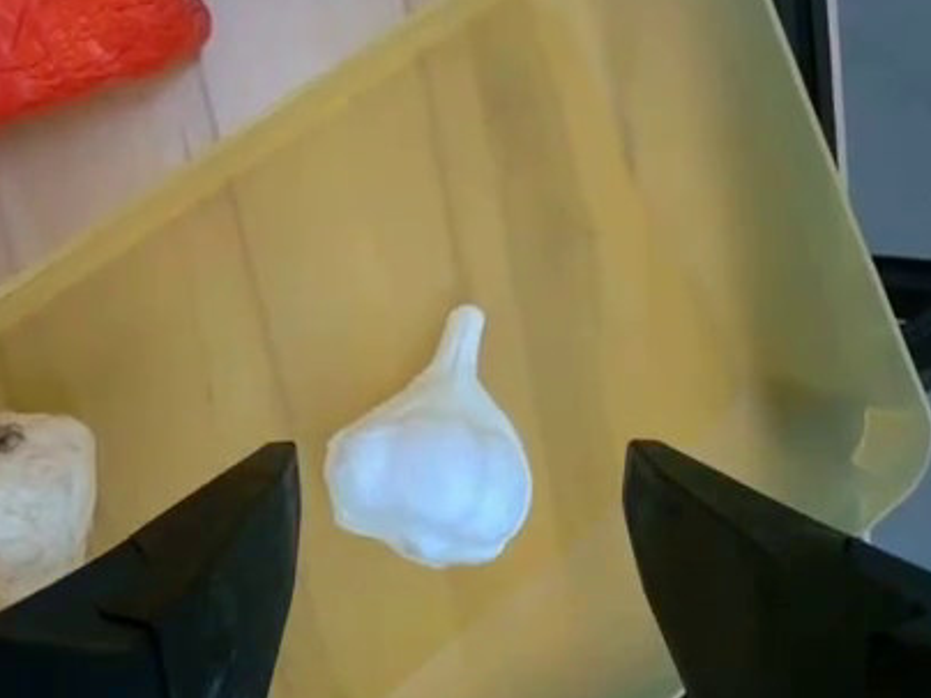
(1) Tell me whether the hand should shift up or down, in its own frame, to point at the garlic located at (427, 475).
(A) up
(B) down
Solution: B
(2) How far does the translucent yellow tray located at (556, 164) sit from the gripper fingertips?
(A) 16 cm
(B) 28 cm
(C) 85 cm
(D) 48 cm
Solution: A
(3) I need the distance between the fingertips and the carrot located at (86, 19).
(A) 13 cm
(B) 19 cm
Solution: A
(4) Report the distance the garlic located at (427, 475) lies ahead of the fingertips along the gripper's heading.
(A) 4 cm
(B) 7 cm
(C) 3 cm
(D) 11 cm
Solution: B
